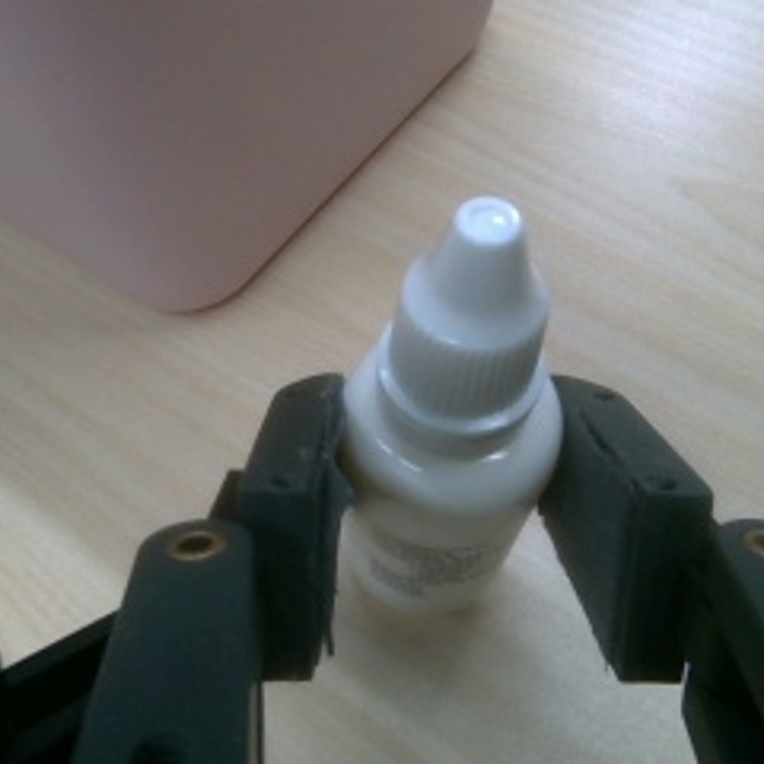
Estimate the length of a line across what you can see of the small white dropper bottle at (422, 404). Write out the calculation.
Real size ≈ 2.7 cm
Edge pixels: (345, 404), (558, 404)
Size in pixels = 558 - 345 = 213 px
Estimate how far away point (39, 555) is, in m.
0.15
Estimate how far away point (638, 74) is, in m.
0.21
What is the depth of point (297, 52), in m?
0.14
